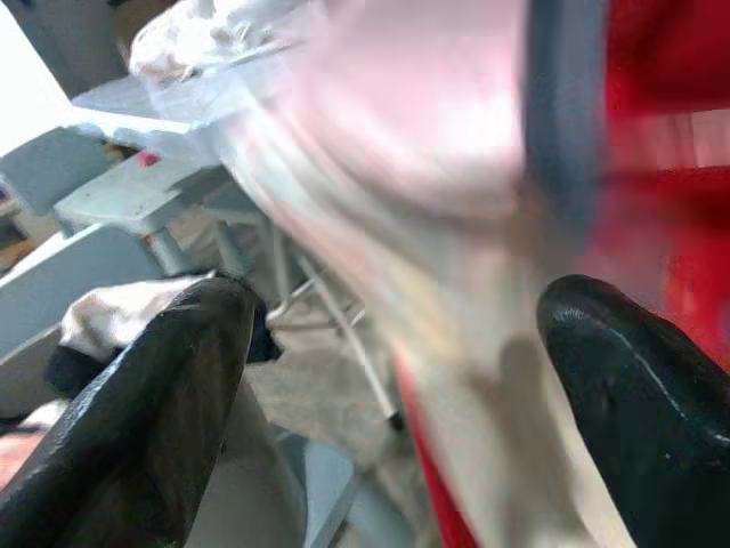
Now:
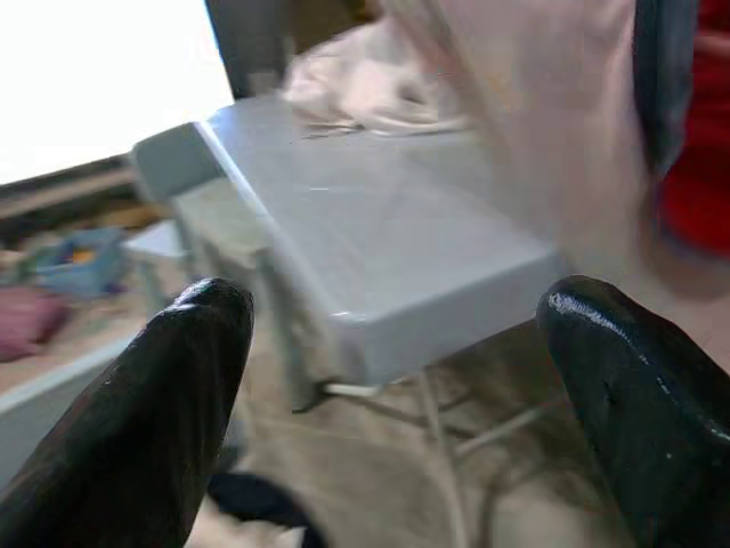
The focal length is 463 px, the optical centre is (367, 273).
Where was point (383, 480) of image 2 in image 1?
[309, 372]
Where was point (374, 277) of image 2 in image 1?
[214, 110]
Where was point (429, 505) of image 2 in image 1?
[348, 374]
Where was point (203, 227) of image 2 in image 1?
[91, 215]
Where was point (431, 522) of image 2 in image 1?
[353, 384]
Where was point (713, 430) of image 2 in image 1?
on the gripper
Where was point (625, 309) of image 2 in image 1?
on the gripper
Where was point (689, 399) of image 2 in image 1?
on the gripper
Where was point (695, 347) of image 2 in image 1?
on the gripper
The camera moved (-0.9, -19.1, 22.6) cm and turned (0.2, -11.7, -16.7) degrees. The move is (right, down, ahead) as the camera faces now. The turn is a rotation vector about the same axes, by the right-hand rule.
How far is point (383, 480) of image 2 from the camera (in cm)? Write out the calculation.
In image 1: (309, 372)
Lens distortion: small
With the camera's turn undone = (309, 372) rotated by (-0.2, 11.7, 16.7) degrees = (377, 366)
Shift in y = 366 − 480 = -114 px
Pixels from centre = 366 − 273 = 93 px
Depth = (focal length × move down − pixels from centre × move ahead) / shift = (463 × (-19.1) − 93 × 22.6) / (-114) = (-8843.3 − 2101.8) / (-114) = -10945.1 / (-114) = 96.0 cm
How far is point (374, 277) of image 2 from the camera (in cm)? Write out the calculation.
In image 1: (214, 110)
Lens distortion: small
With the camera's turn undone = (214, 110) rotated by (-0.2, 11.7, 16.7) degrees = (363, 95)
Shift in y = 95 − 277 = -182 px
Pixels from centre = 95 − 273 = -178 px
Depth = (focal length × move down − pixels from centre × move ahead) / shift = (463 × (-19.1) − (-178) × 22.6) / (-182) = (-8843.3 − (-4022.8)) / (-182) = -4820.5 / (-182) = 26.5 cm
